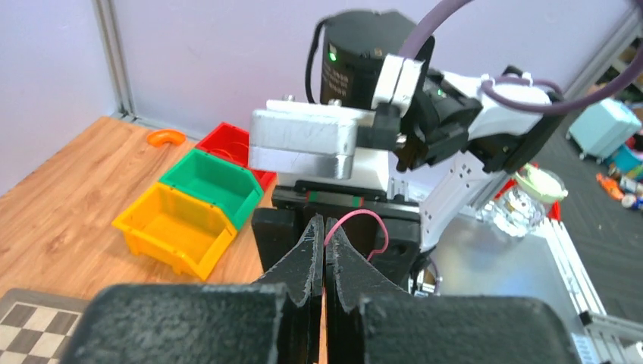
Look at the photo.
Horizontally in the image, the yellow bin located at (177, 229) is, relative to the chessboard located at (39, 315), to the right.
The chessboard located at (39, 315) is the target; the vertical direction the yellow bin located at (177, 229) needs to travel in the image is down.
